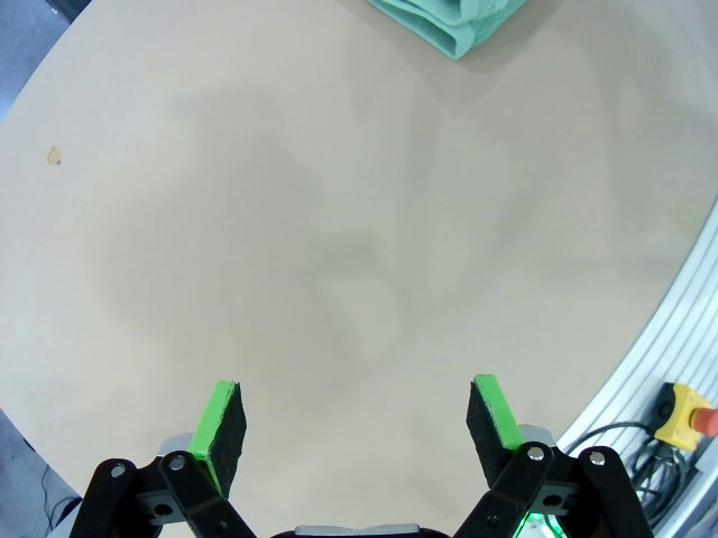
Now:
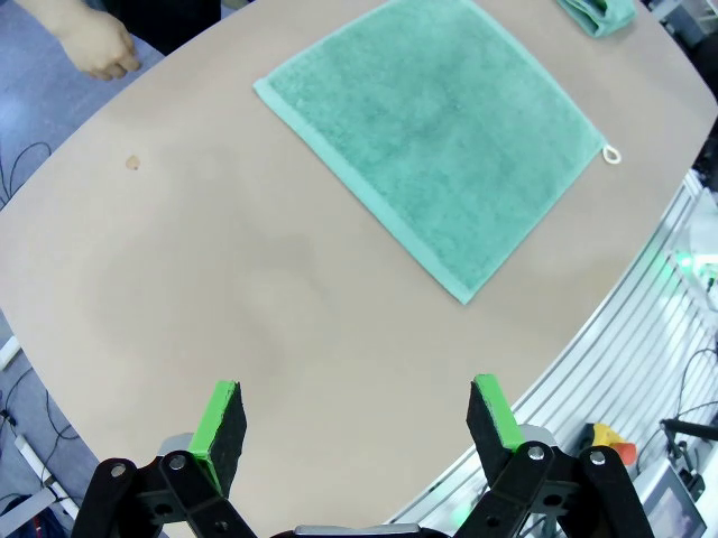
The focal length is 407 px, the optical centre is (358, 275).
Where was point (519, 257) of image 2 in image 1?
[588, 196]
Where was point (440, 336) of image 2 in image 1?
[490, 323]
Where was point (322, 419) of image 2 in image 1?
[341, 451]
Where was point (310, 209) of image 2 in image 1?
[280, 167]
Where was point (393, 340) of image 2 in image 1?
[424, 337]
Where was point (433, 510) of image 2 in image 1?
hidden
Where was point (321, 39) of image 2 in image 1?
out of view
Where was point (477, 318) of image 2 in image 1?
[539, 291]
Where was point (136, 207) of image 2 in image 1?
[64, 212]
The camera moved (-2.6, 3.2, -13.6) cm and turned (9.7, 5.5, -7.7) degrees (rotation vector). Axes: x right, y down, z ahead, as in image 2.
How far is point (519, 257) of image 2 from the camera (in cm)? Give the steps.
Match in image 1: (588, 196)
Lens distortion: too large to triangulate
Estimated depth ≈ 45.1 cm
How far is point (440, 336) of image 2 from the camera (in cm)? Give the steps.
Match in image 1: (490, 323)
Lens distortion: small
With the camera's turn undone = (490, 323) rotated by (-9.7, -5.5, 7.7) degrees = (440, 408)
Shift in y = 408 − 336 = 72 px
Pixels from centre = 408 − 275 = 133 px
Depth = (focal length × move down − pixels from centre × move ahead) / shift = (407 × 3.2 − 133 × (-13.6)) / 72 = (1302.4 − (-1808.8)) / 72 = 3111.2 / 72 = 43.2 cm
